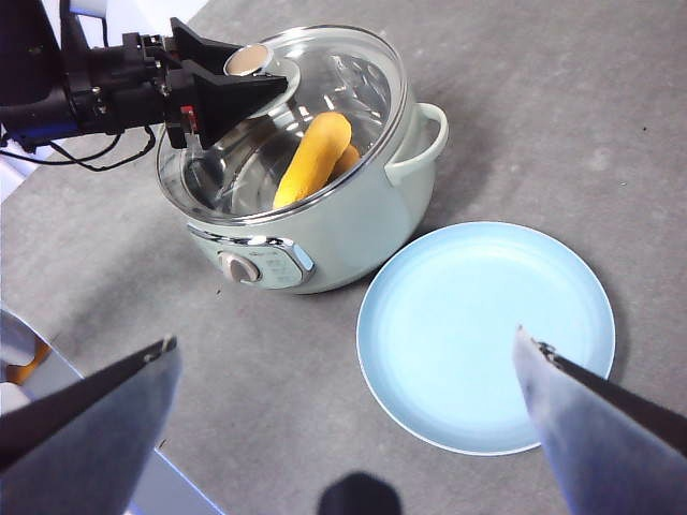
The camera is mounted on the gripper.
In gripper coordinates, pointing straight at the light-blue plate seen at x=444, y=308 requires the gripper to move down.
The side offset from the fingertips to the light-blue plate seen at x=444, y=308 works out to 3.2 inches to the right.
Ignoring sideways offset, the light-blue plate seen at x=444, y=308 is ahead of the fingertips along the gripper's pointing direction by 10.3 inches.
